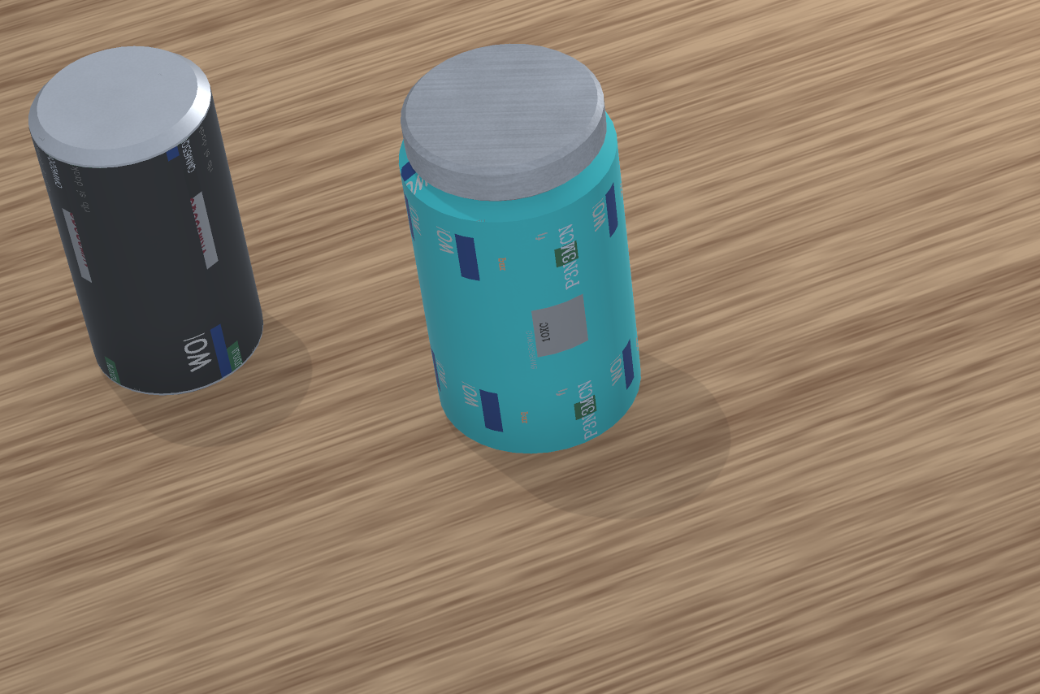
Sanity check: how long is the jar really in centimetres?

about 14.9 centimeters

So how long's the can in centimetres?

about 13.2 centimeters

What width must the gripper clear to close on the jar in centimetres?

about 7.4 centimeters

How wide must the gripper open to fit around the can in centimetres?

about 6.5 centimeters

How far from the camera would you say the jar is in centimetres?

about 95.2 centimeters

